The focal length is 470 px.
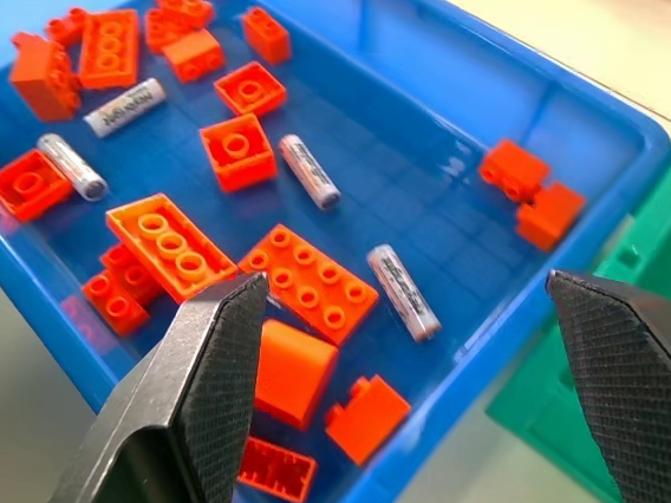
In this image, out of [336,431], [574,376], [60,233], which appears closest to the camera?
[574,376]

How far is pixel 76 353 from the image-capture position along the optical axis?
6.33 inches

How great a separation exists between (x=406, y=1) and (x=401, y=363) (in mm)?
188

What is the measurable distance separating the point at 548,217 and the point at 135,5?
0.30 meters

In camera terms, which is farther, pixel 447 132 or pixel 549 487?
pixel 447 132

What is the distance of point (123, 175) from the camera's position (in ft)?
0.84

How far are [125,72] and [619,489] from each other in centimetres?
30.7

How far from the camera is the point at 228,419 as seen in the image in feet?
0.24

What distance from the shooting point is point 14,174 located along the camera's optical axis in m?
0.24

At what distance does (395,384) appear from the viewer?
0.648 ft

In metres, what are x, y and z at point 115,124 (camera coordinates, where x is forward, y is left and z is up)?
(0.267, 0.126, 0.072)

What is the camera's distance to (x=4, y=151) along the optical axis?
25.9 cm

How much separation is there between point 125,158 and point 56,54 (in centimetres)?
7.7

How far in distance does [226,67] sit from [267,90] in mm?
41

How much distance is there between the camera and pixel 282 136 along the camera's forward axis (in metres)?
0.27

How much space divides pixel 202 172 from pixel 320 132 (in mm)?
70

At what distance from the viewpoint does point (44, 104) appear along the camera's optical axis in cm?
26.4

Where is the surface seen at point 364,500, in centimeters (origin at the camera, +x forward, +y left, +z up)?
(13.6, -0.9, -7.4)

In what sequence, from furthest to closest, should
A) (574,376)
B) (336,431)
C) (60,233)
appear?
(60,233) > (336,431) > (574,376)

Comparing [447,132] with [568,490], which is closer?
[568,490]

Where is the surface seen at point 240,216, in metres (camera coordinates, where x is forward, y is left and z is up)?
(0.243, 0.049, 0.018)

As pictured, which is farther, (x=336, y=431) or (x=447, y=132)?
(x=447, y=132)

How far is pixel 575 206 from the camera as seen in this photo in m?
0.21
